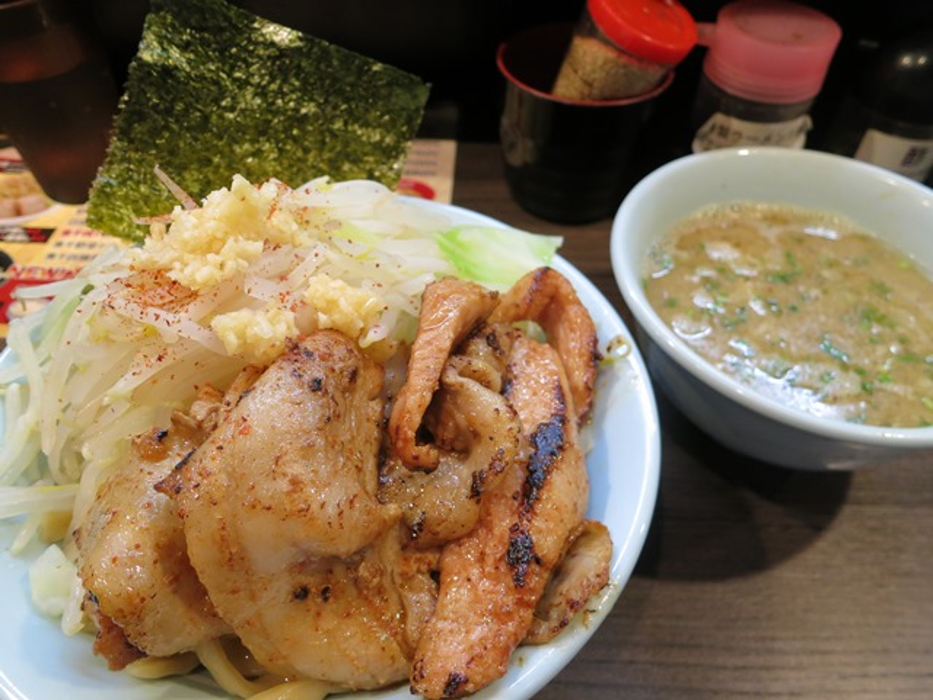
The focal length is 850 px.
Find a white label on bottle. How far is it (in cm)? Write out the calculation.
Pixel: (751, 133)
Edge pixels: (694, 137), (809, 129)
Span in pixels = √((809 − 694)² + (137 − 129)²) = 115 px
Real span ≈ 5.0 cm
Distance = focal length × real span / span in pixels = 850 × 5.0 / 115 = 37.0 cm
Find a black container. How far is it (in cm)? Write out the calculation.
Pixel: (564, 133)
Edge pixels: (525, 31), (596, 219)
Span in pixels = √((596 − 525)² + (219 − 31)²) = 201 px
Real span ≈ 8.8 cm
Distance = focal length × real span / span in pixels = 850 × 8.8 / 201 = 37.2 cm
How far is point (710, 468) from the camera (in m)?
0.296
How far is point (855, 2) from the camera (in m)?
0.392
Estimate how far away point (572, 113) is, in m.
0.350
